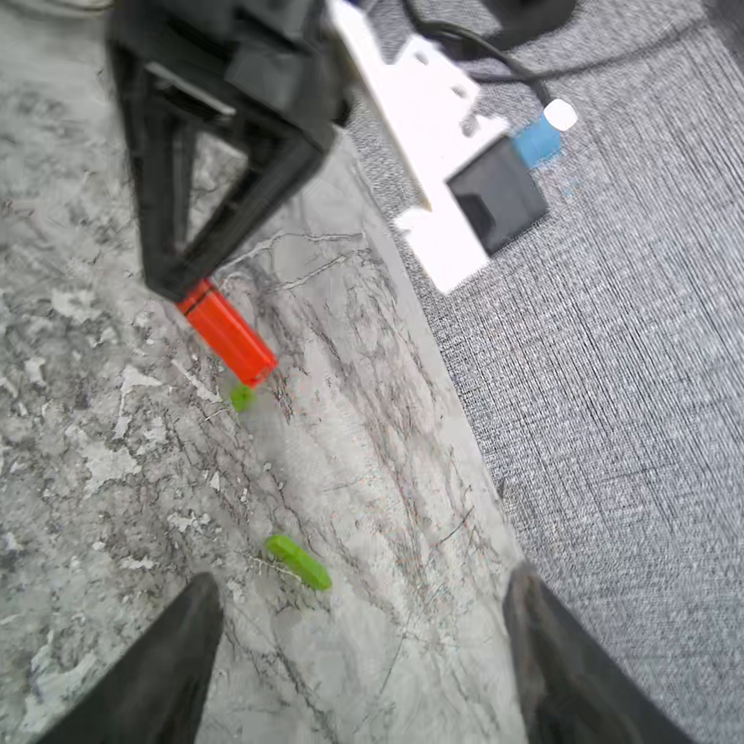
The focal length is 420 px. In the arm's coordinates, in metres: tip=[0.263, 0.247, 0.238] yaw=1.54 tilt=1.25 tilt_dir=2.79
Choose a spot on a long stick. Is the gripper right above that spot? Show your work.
Long stick: at (298, 563)
Where the gripper would land: (76, 656)
Error right in the picture ≈ 0.129 m
Error up in the picture ≈ 0.064 m
Picture right, in the arm's axes = (cos(yaw), sin(yaw)) = (cos(1.54), sin(1.54)) = (0.031, 1.000)
Picture up, in the arm's axes = (-sin(yaw), cos(yaw)) = (-1.000, 0.031)
Move = error right × picture right + error up × picture up = 0.129 × (0.031, 1.000) + 0.064 × (-1.000, 0.031) = (-0.060, 0.131) m
Target = tip + move = (0.263, 0.247) + (-0.060, 0.131) = (0.203, 0.378) m
Length of the move = √((-0.060)² + 0.131²) = 0.144 m
Lined up (within 0.02 m)? 0.144 ≥ 0.02, so no
